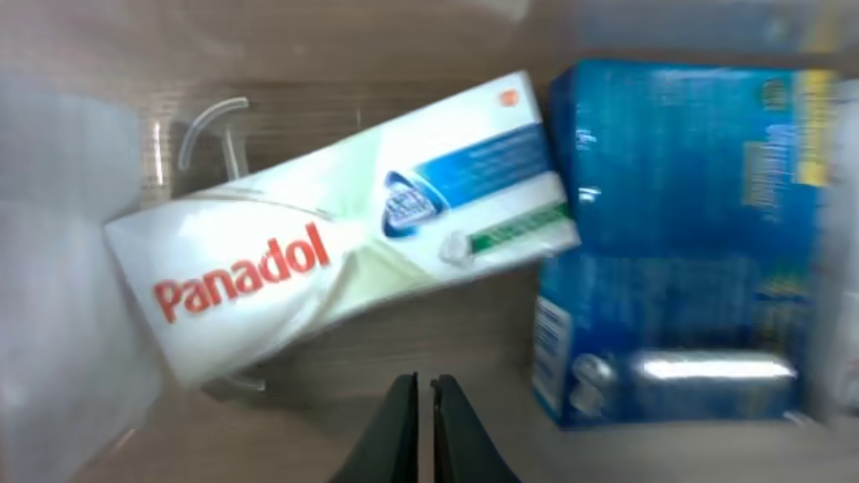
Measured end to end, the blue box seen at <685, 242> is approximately 10.8 centimetres.
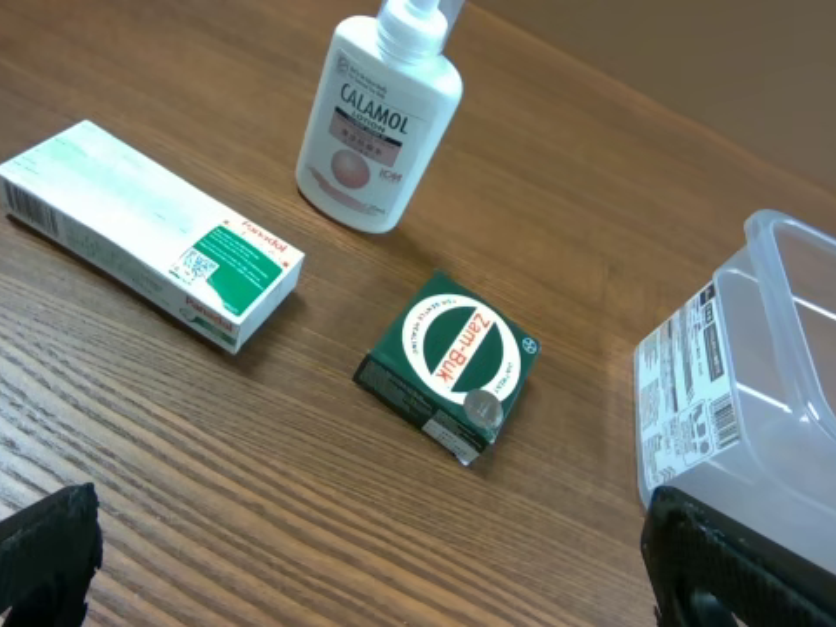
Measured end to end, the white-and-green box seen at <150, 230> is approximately 12.2 centimetres.
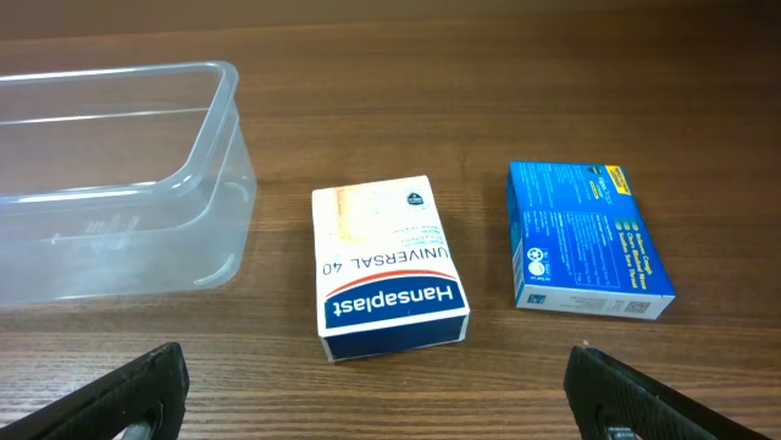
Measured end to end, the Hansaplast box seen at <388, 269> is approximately 11.0 centimetres.
